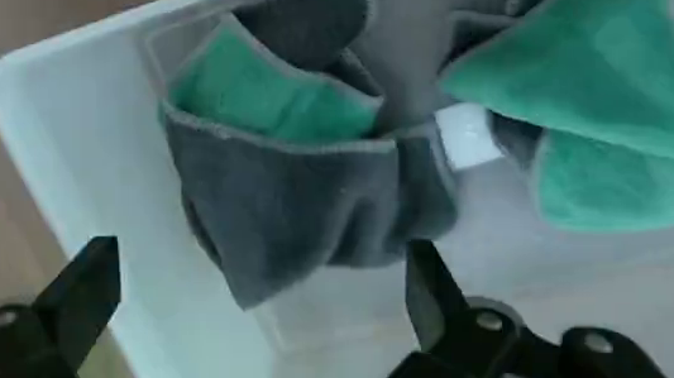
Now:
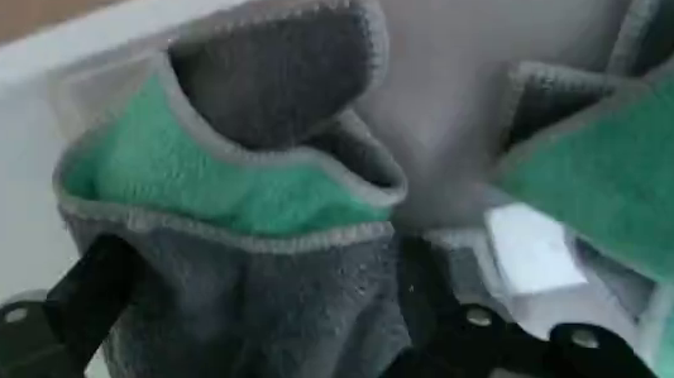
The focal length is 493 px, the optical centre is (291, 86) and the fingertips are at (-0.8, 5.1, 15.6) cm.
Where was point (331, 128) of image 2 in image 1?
[339, 60]
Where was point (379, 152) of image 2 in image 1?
[367, 77]
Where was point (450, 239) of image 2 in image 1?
[413, 132]
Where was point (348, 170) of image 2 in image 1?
[350, 86]
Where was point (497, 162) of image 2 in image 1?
[441, 74]
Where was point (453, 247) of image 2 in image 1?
[415, 138]
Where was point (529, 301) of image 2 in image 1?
[464, 175]
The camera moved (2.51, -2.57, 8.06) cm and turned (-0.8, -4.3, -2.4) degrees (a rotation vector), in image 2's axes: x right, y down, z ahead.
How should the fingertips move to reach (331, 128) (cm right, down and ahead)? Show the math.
In image 1: (339, 60)
Lens distortion: small
Without the rotation = (339, 60) rotated by (0.8, 4.3, 2.4) degrees = (378, 56)
Shift in y = 56 - 128 = -72 px
Pixels from centre = 56 - 86 = -30 px
Depth = (focal length · move down - pixels from centre · move ahead) / shift = (493 · (-2.57) - (-30) · 8.06) / (-72) = (-1267.01 - (-241.8)) / (-72) = -1025.21 / (-72) = 14.2 cm
Right of the camera = (x - centre x) · depth / focal length = (331 - 291) · 14.2 / 493 = 1.2 cm
Down from the camera = (y - centre y) · depth / focal length = (128 - 86) · 14.2 / 493 = 1.2 cm
Offset = (right, down, depth) - fingertips = (1.2, 1.2, 14.2) - (-0.8, 5.1, 15.6) = (2.0, -3.9, -1.4) cm
Would the fingertips close on that exact spot? no
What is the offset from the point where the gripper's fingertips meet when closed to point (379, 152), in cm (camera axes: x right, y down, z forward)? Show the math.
In image 1: (367, 77)
Lens distortion: small
Without the rotation = (367, 77) rotated by (0.8, 4.3, 2.4) degrees = (406, 74)
Shift in y = 74 - 152 = -78 px
Pixels from centre = 74 - 86 = -12 px
Depth = (focal length · move down - pixels from centre · move ahead) / shift = (493 · (-2.57) - (-12) · 8.06) / (-78) = (-1267.01 - (-96.72)) / (-78) = -1170.29 / (-78) = 15.0 cm
Right of the camera = (x - centre x) · depth / focal length = (379 - 291) · 15.0 / 493 = 2.7 cm
Down from the camera = (y - centre y) · depth / focal length = (152 - 86) · 15.0 / 493 = 2.0 cm
Offset = (right, down, depth) - fingertips = (2.7, 2.0, 15.0) - (-0.8, 5.1, 15.6) = (3.5, -3.1, -0.6) cm
Would the fingertips close on that exact spot? no
